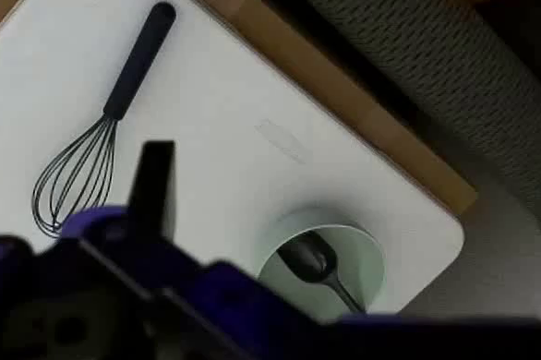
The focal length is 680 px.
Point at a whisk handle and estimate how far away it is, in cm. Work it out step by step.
Position in the image: (159, 20)
Edges: (112, 117), (168, 3)
Size in the image = √((168 − 112)² + (117 − 3)²) = 127 px
True size ≈ 12.8 cm
Distance = focal length × true size / size in the image = 680 × 12.8 / 127 = 68.5 cm
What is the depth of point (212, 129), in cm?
71.2
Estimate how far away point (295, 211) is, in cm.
77.5
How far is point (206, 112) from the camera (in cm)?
70.2
